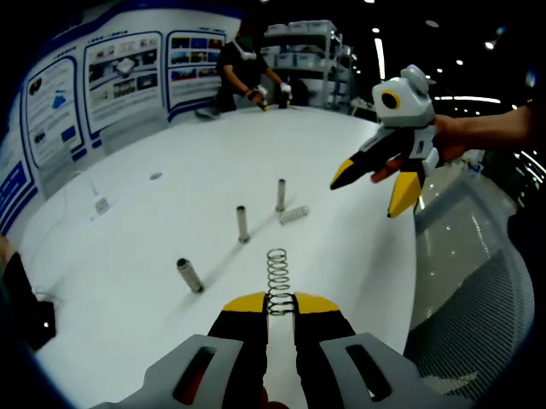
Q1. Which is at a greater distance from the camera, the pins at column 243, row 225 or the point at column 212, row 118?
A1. point at column 212, row 118

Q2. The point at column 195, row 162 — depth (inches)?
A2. 18

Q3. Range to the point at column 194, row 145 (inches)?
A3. 23

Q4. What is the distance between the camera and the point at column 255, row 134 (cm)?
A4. 67

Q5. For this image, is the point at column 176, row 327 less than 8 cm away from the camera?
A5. No

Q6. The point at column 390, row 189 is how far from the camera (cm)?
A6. 39

